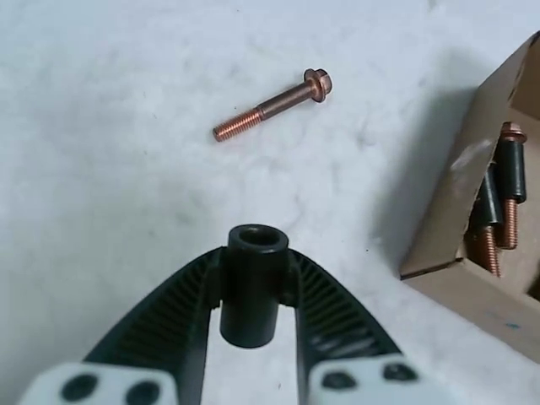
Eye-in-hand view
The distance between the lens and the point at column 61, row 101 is 0.22 meters.
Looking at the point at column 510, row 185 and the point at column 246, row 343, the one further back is the point at column 510, row 185.
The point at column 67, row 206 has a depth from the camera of 0.20 meters.
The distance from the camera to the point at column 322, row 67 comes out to 0.24 meters.
